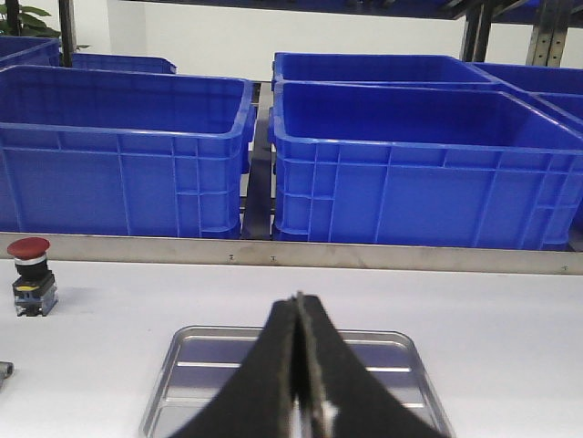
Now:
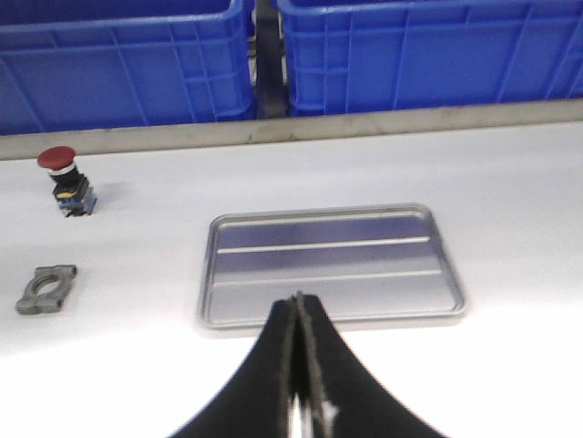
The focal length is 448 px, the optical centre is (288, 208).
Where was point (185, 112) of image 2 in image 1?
[171, 226]
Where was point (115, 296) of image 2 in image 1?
[49, 402]
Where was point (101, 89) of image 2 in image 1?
[92, 195]
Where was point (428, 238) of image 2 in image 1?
[409, 370]
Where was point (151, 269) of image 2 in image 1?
[98, 376]
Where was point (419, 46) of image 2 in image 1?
[399, 185]
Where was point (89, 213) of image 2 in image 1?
[45, 314]
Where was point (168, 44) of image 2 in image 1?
[169, 156]
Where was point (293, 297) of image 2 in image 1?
on the gripper
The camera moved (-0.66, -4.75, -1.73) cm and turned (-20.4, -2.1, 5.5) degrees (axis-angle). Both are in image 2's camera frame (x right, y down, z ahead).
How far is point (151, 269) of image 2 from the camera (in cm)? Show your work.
In image 1: (98, 376)
Lens distortion: small
With the camera's turn undone = (98, 376) rotated by (20.4, 2.1, -5.5) degrees = (138, 223)
Parallax in y = 223 - 269 = -46 px
Pixels from centre = 223 - 208 = 15 px
Depth = (focal length * move down - pixels from centre * move ahead) / parallax = (448 * (-4.75) - 15 * (-1.73)) / (-46) = (-2128 - (-25.95)) / (-46) = -2102.05 / (-46) = 45.7 cm
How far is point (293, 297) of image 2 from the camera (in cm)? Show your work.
In image 1: it moves with the camera, so can't triangulate
Estimated depth: about 11.7 cm
